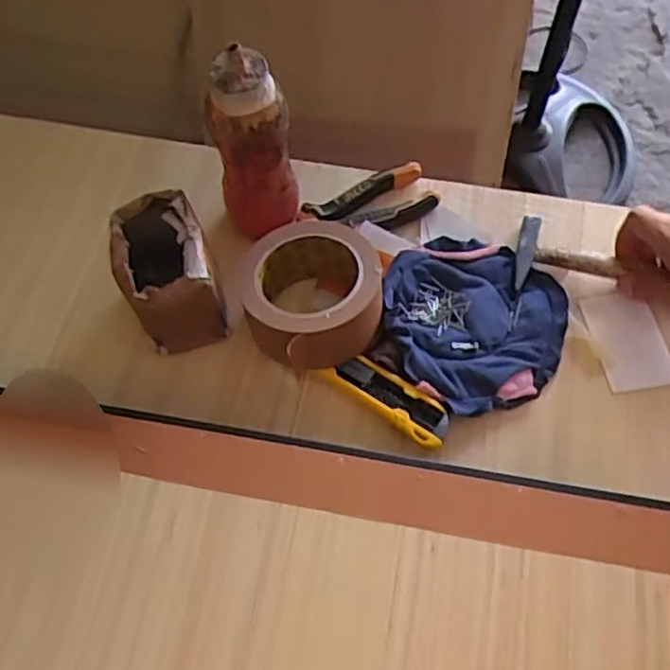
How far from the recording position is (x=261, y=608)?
0.440 m

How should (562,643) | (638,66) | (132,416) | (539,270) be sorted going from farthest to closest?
(638,66), (539,270), (132,416), (562,643)

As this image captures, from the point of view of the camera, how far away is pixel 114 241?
520 millimetres

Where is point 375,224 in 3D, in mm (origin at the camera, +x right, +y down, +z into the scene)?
(33, -91, 581)

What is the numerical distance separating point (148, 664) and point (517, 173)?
49.48 inches

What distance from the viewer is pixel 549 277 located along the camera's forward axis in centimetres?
57.6

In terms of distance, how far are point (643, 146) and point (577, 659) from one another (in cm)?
145.0

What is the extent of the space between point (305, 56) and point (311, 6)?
0.266 ft

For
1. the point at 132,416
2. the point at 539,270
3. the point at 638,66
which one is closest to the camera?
the point at 132,416

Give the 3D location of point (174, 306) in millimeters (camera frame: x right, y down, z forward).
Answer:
(-113, -20, 494)

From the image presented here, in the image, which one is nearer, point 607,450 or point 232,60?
point 232,60

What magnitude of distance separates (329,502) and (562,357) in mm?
216

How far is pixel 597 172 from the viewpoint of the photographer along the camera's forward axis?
158.3cm

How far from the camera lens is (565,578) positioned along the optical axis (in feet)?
1.439

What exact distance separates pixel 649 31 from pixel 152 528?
1831mm

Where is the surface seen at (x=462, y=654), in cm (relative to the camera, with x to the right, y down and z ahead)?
(7.7, 19.3, 42.4)

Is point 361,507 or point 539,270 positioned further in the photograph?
point 539,270

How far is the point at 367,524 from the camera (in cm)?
45.4

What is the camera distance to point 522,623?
42.9cm

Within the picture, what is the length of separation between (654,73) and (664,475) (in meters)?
1.496

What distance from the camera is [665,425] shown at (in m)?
0.534

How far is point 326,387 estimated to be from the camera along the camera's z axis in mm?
535
